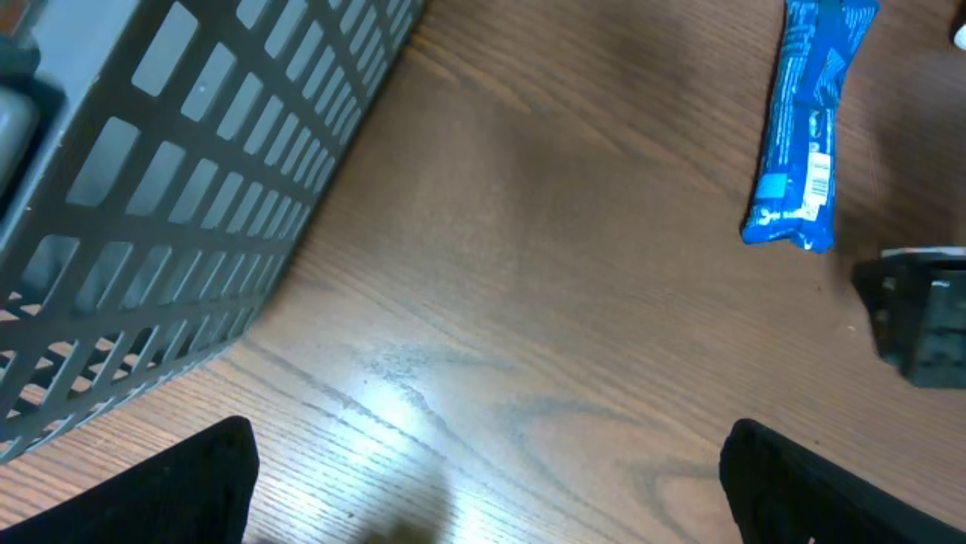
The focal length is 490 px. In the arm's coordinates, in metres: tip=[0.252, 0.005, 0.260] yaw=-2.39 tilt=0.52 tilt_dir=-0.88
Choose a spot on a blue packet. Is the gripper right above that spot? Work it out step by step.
Blue packet: pixel (826, 23)
Spot straight below the gripper: (473, 340)
Gap right in the picture: about 0.256 m
Gap up in the picture: about 0.234 m
Picture right, in the arm's axes = (cos(yaw), sin(yaw)) = (cos(-2.39), sin(-2.39)) = (-0.731, -0.683)
Picture up, in the arm's axes = (-sin(yaw), cos(yaw)) = (0.683, -0.731)
Move = gap right * picture right + gap up * picture up = 0.256 * (-0.731, -0.683) + 0.234 * (0.683, -0.731) = (-0.027, -0.346) m
New position = tip + move = (0.252, 0.005) + (-0.027, -0.346) = (0.225, -0.341) m
Length of the move = sqrt((-0.027)^2 + (-0.346)^2) = 0.347 m
Lined up (within 0.02 m)? 0.347 >= 0.02, so no
